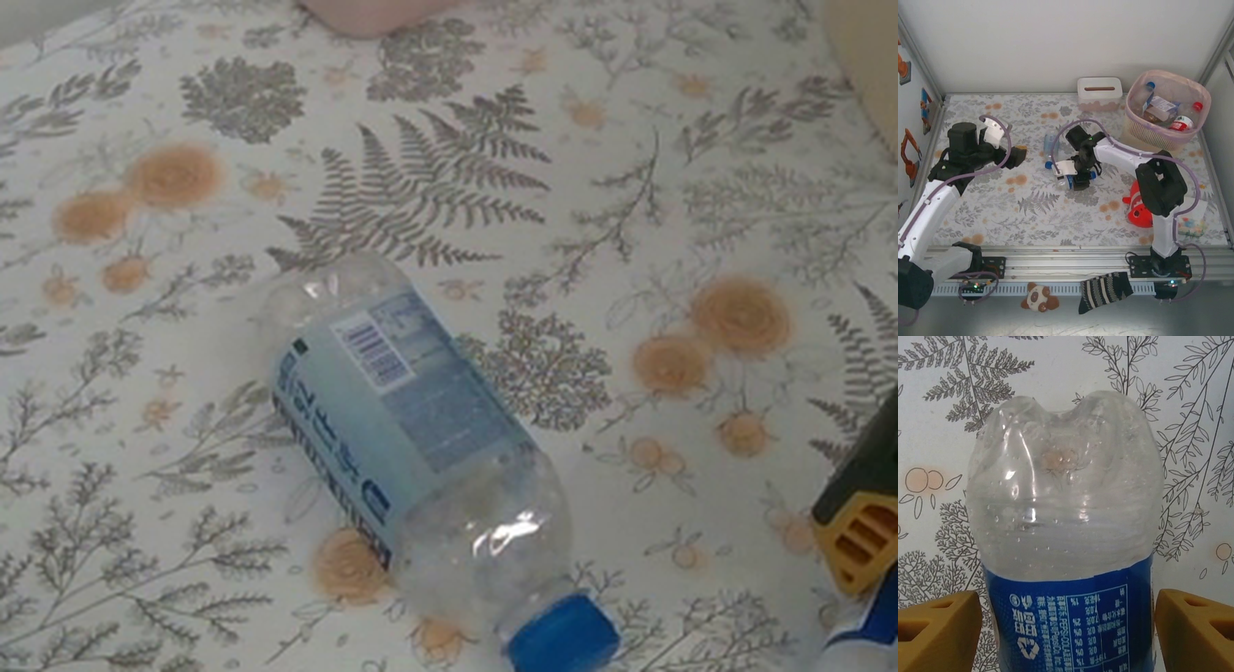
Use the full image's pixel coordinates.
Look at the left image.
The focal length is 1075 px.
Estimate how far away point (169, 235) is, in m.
0.459
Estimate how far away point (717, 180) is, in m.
0.485
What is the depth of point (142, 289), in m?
0.441
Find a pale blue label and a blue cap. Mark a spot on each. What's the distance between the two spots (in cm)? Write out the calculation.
Pale blue label: pixel (417, 455), depth: about 33.5 cm
Blue cap: pixel (564, 645), depth: about 31.7 cm
Gap in the image plane: about 7.0 cm
Depth gap = 33.5 - 31.7 = 1.8 cm
Straight-line distance = sqrt(gap in the image plane^2 + depth gap^2) = sqrt(7.0^2 + 1.8^2) = 7.2 cm
